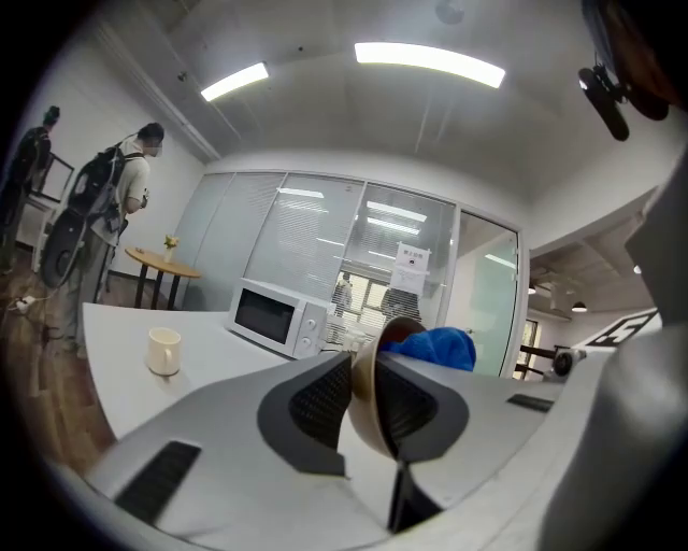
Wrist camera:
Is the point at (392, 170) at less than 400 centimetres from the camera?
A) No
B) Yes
B)
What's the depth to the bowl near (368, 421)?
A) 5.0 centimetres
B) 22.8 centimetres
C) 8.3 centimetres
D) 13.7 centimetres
C)
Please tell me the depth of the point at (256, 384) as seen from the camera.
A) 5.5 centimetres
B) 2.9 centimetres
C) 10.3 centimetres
A)
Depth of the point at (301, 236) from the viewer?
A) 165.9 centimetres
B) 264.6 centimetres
A)
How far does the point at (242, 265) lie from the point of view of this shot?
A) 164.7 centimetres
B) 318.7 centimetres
A)
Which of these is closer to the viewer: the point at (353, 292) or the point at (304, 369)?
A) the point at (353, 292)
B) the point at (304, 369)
B)
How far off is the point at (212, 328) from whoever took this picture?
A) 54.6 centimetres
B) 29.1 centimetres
A)
